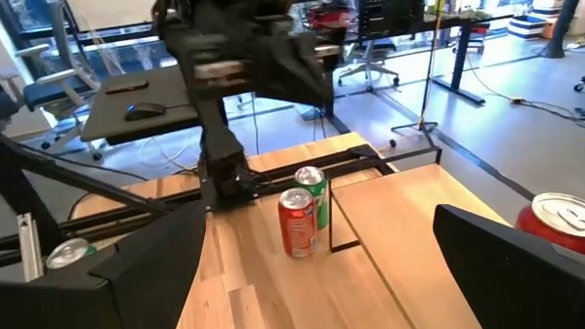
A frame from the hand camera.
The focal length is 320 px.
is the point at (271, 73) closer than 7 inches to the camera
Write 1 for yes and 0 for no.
0
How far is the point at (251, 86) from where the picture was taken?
roughly 11.7 inches
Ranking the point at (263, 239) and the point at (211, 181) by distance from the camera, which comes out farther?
the point at (211, 181)
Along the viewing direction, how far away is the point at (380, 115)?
roughly 110.3 inches
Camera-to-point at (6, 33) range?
roughly 104.8 inches
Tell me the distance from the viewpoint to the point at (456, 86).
roughly 123.0 inches
